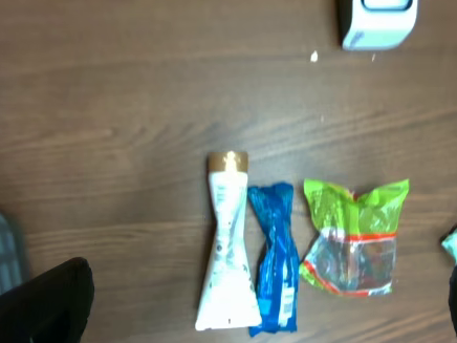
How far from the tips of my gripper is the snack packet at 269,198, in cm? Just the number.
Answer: 33.1
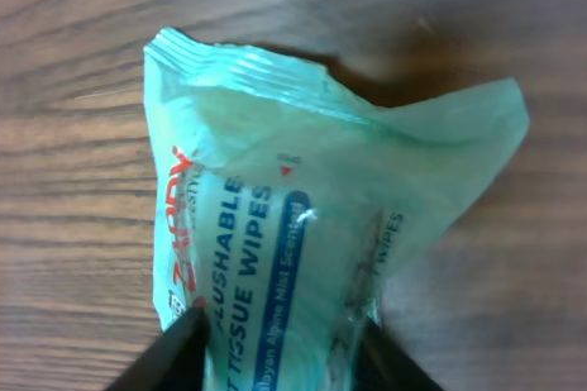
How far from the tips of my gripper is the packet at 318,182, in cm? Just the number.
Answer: 3.9
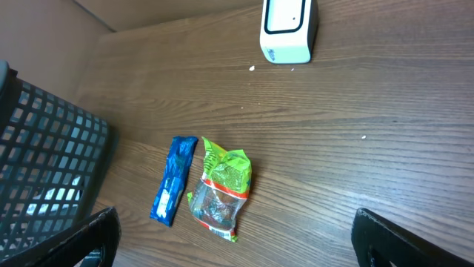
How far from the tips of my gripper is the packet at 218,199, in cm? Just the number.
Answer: 31.6
